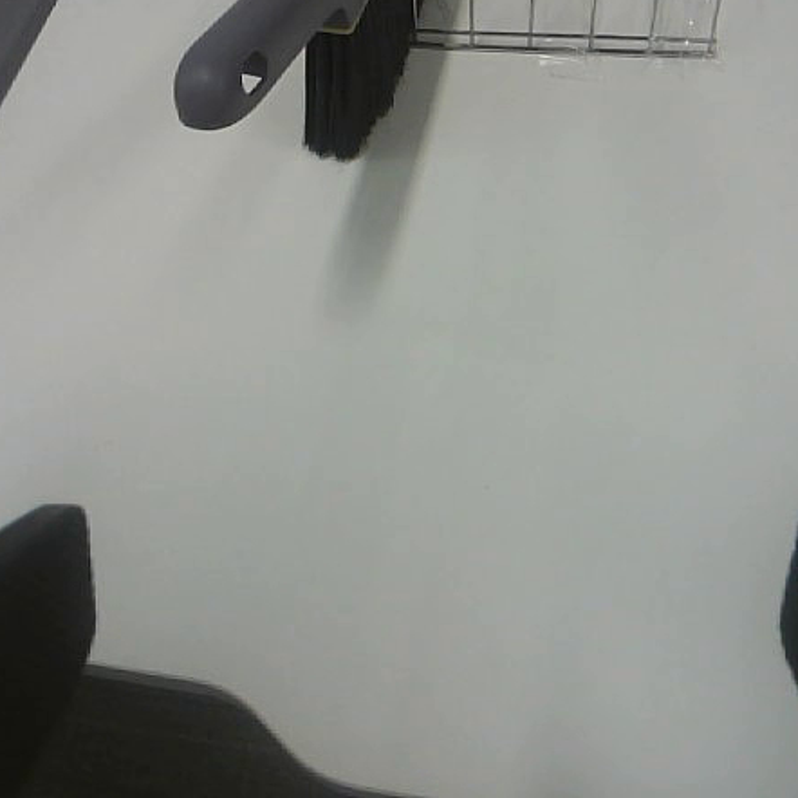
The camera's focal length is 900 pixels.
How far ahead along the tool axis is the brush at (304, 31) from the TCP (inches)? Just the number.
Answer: 11.5
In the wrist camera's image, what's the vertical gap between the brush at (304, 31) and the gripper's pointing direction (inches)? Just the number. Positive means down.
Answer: -2.2
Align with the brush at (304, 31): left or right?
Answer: left
